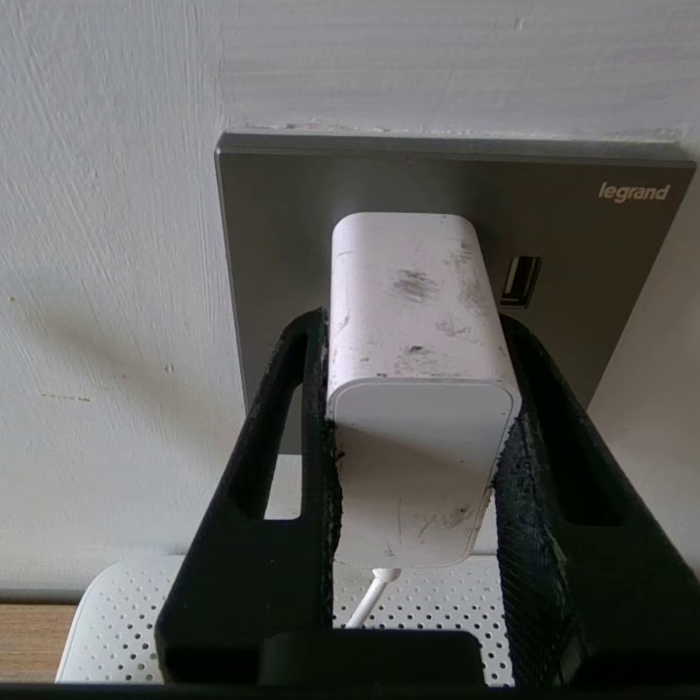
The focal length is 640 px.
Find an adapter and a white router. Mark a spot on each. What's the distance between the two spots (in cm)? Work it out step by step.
Adapter: pixel (419, 311), depth ≈ 10.3 cm
White router: pixel (136, 621), depth ≈ 20.3 cm
Difference in the image plane ≈ 12.2 cm
Depth difference = 20.3 − 10.3 = 10.0 cm
Distance = √(difference in the image plane² + depth difference²) = √(12.2² + 10.0²) = 15.8 cm
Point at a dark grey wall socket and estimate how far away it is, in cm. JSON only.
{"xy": [583, 253], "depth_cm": 12.7}
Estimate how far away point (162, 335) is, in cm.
15.4
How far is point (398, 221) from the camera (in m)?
0.119
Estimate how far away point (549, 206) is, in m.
0.120
